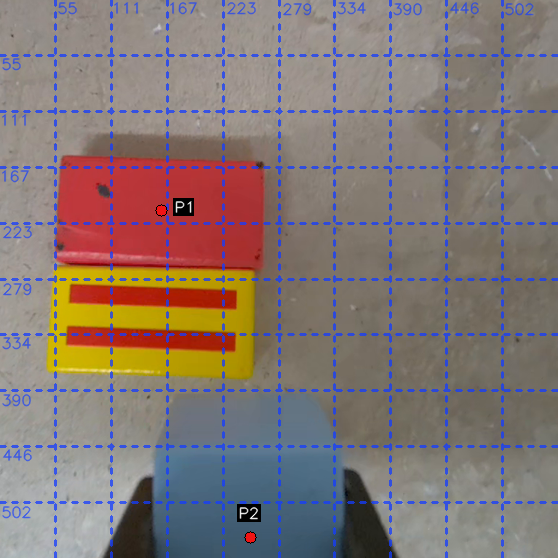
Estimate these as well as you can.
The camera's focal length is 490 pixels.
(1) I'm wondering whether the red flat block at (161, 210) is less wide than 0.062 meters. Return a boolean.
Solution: true
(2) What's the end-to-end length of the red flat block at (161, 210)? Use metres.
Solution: 0.060 meters
